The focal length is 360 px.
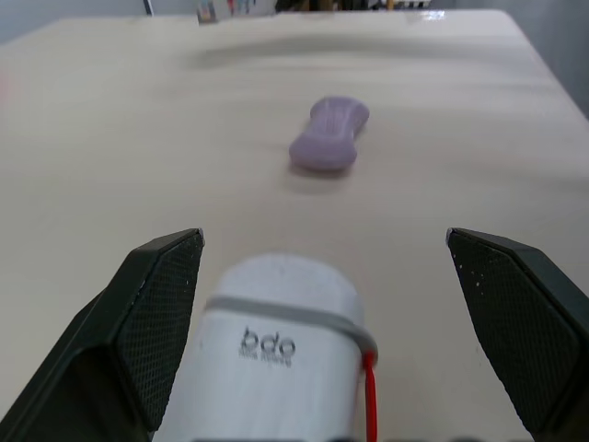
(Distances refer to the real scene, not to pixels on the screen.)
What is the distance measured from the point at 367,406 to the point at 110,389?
0.10 m

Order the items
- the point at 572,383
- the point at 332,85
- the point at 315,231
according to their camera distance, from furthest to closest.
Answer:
the point at 332,85 > the point at 315,231 > the point at 572,383

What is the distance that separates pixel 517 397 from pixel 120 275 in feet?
0.27

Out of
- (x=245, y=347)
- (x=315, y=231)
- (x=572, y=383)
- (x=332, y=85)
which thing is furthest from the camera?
(x=332, y=85)

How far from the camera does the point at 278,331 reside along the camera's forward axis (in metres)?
0.12

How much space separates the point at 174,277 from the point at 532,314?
0.237 feet

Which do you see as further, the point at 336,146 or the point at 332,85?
the point at 332,85

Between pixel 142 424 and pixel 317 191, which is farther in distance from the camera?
pixel 317 191

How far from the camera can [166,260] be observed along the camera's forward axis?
75 millimetres

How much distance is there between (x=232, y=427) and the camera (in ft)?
0.32

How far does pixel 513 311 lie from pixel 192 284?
0.08 m

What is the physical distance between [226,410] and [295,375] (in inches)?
0.86

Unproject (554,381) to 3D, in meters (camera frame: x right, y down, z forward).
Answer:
(0.045, 0.028, 0.062)

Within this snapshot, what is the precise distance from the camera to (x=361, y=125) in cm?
29.8

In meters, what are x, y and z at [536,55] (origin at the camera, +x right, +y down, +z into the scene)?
(0.279, -0.191, 0.414)

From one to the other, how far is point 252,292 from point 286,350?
1.07 inches

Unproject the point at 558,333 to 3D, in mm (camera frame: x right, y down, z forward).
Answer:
(45, 19, 61)

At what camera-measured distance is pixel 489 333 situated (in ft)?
0.27

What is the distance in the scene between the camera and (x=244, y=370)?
11.1 cm

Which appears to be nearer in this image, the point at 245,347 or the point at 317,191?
the point at 245,347

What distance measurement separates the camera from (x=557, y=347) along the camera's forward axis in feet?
0.20

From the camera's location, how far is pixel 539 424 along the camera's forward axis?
0.07 m

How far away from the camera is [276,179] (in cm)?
25.9
